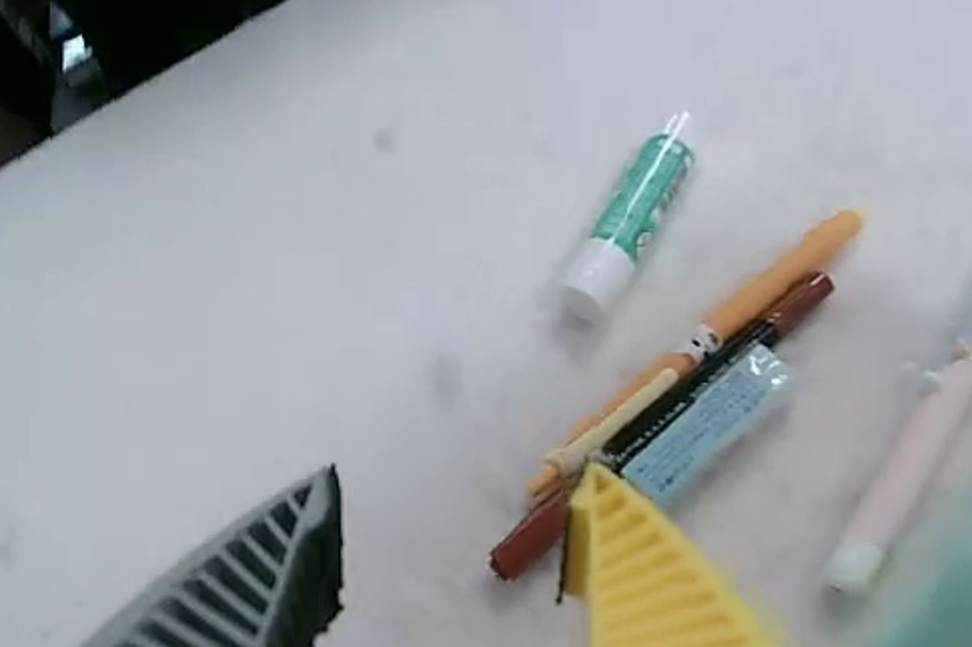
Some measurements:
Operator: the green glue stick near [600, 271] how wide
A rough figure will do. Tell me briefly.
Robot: The breadth of the green glue stick near [600, 271] is about 2 centimetres.
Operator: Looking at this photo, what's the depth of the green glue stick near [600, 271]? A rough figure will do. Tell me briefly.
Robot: Measured from the camera, the green glue stick near [600, 271] is 30 centimetres away.
